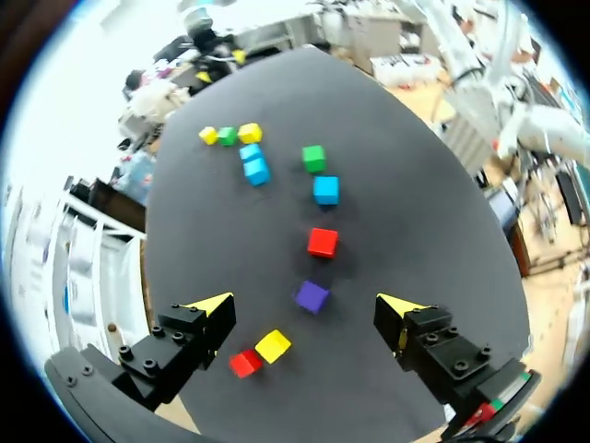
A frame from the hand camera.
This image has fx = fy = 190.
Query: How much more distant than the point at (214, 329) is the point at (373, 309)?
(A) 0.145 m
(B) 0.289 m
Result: A
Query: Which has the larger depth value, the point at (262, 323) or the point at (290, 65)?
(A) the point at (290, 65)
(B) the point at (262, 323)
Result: A
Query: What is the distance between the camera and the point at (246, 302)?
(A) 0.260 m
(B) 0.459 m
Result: A
